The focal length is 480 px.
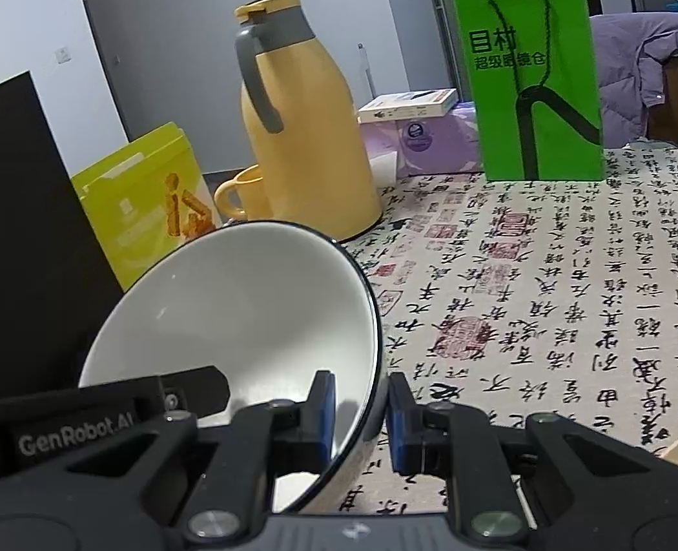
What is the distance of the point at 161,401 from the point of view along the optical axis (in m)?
0.12

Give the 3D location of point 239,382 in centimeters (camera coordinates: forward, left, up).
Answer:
(18.2, 3.9, -4.1)

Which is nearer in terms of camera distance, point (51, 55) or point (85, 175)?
point (85, 175)

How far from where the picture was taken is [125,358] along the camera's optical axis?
16.9cm

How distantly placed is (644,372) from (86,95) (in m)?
3.00

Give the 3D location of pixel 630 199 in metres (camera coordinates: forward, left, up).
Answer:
(0.529, -0.372, 0.096)

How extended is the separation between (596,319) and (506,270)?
0.12 metres

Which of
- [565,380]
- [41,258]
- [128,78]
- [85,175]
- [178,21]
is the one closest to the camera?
[565,380]

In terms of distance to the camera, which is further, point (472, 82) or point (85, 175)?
point (472, 82)

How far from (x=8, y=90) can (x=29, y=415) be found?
0.46m

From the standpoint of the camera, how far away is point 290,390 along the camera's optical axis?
0.17m

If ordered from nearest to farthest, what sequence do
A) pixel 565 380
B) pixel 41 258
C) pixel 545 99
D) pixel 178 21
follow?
pixel 565 380 < pixel 41 258 < pixel 545 99 < pixel 178 21

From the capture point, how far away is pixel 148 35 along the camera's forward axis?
3.52 meters

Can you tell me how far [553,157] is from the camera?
61.5 cm

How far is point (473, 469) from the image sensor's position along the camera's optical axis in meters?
0.07

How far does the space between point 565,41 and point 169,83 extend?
151.83 inches

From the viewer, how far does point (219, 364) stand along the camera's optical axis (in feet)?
0.60

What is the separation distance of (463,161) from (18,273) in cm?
62.9

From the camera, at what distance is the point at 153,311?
0.18m

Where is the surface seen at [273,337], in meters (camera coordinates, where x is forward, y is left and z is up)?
(0.179, 0.025, -0.023)

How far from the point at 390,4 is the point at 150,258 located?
270.7 cm

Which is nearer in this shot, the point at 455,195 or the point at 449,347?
the point at 449,347

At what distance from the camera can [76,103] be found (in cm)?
240.7
